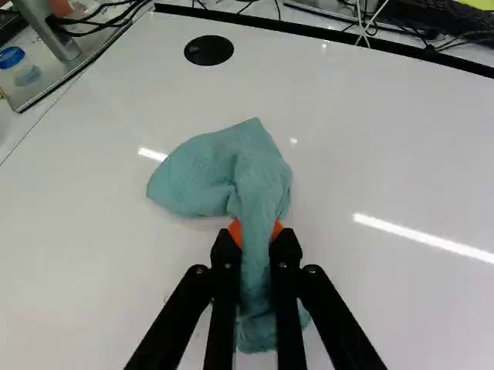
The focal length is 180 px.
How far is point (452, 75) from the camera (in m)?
0.308
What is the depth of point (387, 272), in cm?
18.9
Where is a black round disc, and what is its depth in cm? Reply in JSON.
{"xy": [208, 50], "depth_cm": 32.9}
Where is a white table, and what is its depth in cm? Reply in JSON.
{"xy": [386, 162], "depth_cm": 24.0}
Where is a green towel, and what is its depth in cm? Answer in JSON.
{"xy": [262, 181], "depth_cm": 15.1}
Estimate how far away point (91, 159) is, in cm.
24.3
